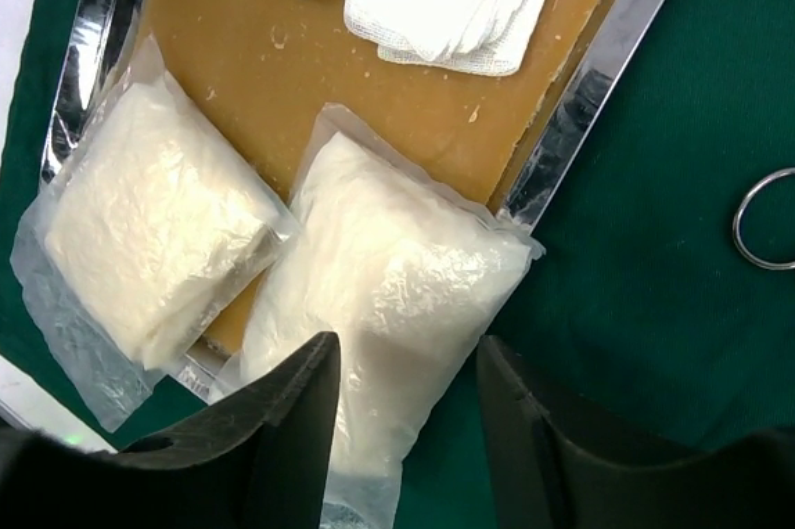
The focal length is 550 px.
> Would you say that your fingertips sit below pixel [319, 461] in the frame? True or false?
False.
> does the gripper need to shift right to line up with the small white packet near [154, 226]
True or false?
false
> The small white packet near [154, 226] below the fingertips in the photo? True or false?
False.
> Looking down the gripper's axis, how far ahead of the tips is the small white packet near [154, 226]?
Approx. 5.9 centimeters.
